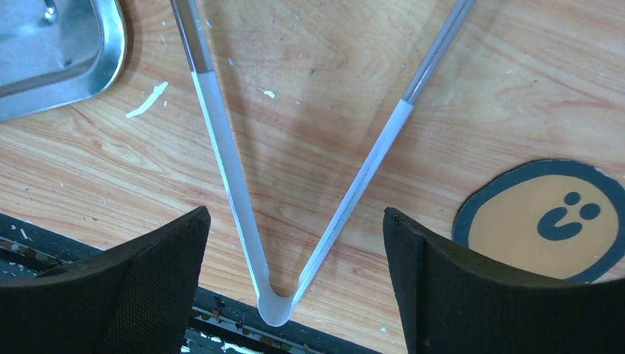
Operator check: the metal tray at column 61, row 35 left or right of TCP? left
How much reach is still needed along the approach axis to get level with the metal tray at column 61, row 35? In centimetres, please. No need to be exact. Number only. 9
